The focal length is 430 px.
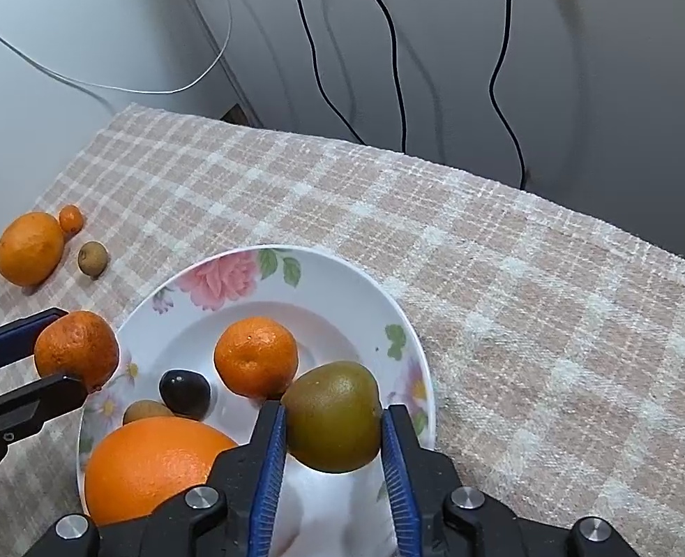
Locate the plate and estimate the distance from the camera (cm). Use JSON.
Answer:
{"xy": [399, 313], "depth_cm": 17.3}

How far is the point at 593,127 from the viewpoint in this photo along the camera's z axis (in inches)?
13.18

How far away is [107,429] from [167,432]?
0.259 feet

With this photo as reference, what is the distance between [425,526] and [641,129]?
38.3 centimetres

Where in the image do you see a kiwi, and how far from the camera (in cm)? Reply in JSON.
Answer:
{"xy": [334, 415], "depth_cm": 11.6}

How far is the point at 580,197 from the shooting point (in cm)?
41.0

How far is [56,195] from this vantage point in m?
0.416

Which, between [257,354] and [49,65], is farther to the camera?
[49,65]

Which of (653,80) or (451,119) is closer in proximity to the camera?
(653,80)

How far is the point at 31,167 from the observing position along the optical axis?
1.372 feet

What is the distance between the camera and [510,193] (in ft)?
0.778

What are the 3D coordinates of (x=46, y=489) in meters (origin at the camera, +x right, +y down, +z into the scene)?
(-0.194, 0.135, 0.206)

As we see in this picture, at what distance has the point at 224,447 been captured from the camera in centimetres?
14.9

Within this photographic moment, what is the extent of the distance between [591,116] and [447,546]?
1.278 feet

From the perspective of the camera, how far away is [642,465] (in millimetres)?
138

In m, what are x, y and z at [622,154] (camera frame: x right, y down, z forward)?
(0.265, -0.121, 0.333)

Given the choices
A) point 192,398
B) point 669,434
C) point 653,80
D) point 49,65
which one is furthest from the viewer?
point 49,65

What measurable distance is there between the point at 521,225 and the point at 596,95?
0.665 feet

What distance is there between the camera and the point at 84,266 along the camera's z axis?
11.52 inches
